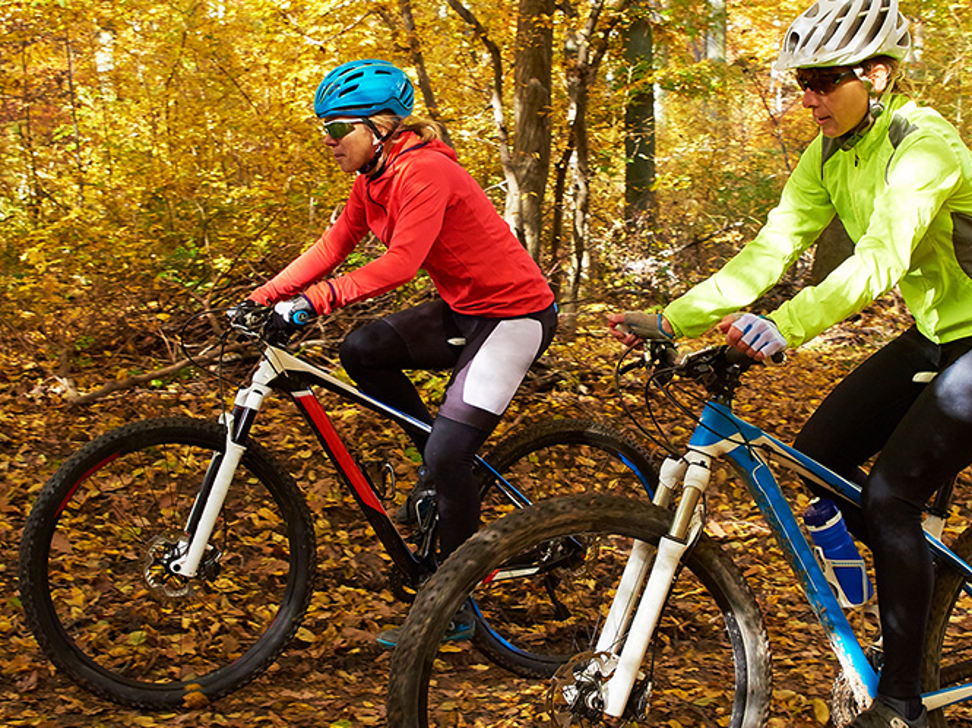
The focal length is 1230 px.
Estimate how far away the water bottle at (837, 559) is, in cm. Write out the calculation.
Opposite edges: (812, 501), (864, 605)
Physical span: about 36.2 cm
Span in pixels = sqrt((864 - 812)^2 + (605 - 501)^2) = 116 px
Distance from the camera = focal length * physical span / span in pixels = 1230 * 36.2 / 116 = 383.8 cm
